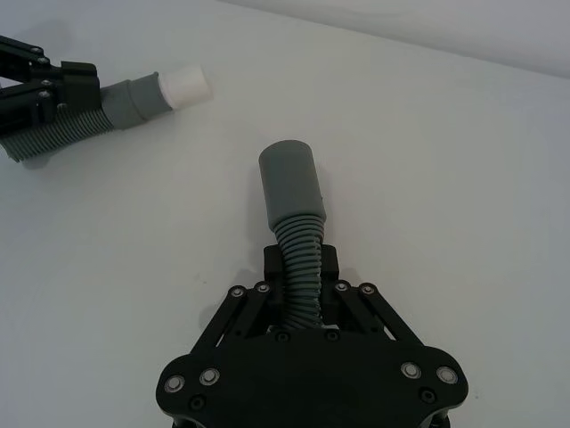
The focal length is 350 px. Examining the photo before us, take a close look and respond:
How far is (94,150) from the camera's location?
0.20 m

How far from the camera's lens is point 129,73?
0.23 meters

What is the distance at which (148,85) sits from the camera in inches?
7.54

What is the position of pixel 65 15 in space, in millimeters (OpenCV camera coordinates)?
(-165, -148, 259)

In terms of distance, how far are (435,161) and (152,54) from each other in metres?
0.19

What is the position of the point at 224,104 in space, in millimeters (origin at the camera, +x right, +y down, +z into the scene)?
(-37, -65, 208)

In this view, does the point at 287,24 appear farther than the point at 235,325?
Yes

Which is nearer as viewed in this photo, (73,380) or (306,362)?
(306,362)

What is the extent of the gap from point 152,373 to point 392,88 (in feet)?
0.64

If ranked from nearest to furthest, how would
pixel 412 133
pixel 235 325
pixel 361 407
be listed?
1. pixel 361 407
2. pixel 235 325
3. pixel 412 133

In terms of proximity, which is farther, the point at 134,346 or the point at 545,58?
the point at 545,58

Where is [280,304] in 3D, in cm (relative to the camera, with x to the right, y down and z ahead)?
(-0.3, 3.7, 14.5)

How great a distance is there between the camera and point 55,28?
0.25 meters

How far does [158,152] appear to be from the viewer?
194 mm

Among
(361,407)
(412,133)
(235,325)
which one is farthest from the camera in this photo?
(412,133)

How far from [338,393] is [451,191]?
121 mm

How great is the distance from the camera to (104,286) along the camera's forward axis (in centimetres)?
16.1

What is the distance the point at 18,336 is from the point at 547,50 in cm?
33.9

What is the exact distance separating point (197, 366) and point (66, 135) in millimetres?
155

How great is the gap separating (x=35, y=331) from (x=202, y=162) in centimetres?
11.0

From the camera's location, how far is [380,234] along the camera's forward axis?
0.542 ft

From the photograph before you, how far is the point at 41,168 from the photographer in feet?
0.64

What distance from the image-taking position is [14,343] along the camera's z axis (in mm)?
152
